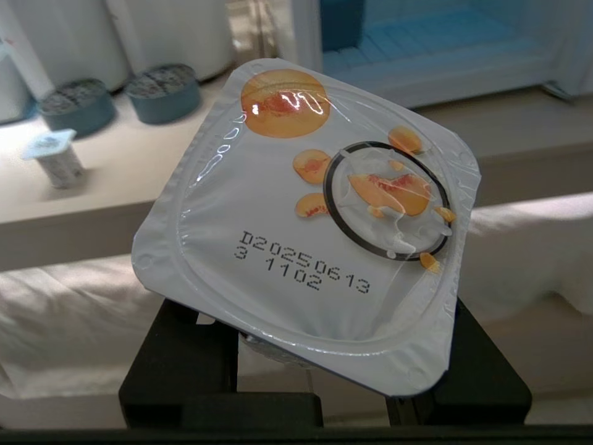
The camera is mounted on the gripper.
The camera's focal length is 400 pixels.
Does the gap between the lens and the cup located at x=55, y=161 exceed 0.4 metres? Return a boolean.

True

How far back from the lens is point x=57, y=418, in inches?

Its depth is about 37.8 inches.

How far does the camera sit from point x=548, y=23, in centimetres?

56.1 centimetres, roughly.

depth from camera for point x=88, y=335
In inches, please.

I'd estimate 34.1 inches.

